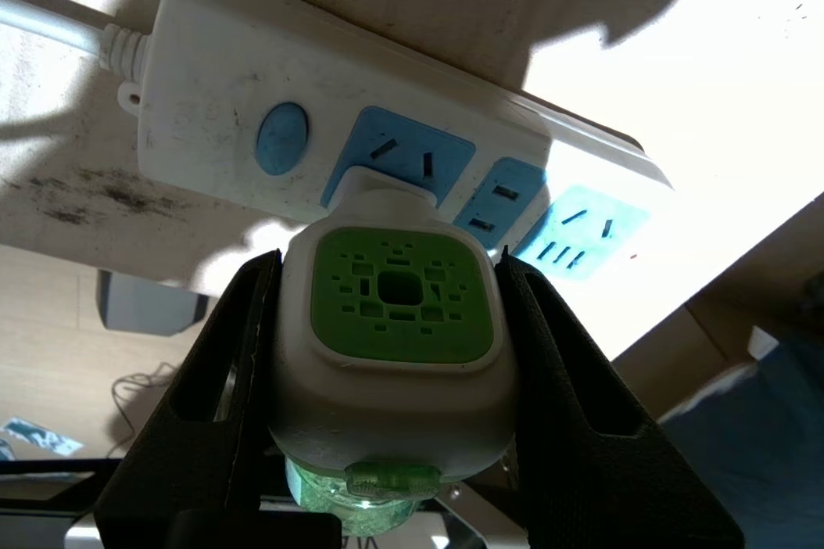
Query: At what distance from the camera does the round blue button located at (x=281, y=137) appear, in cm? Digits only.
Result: 13.8
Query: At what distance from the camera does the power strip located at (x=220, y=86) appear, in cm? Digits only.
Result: 13.0
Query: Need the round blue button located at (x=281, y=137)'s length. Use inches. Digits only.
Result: 0.8
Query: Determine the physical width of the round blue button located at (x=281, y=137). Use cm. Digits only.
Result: 1.4
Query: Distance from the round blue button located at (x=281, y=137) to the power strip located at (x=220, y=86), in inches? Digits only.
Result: 0.8
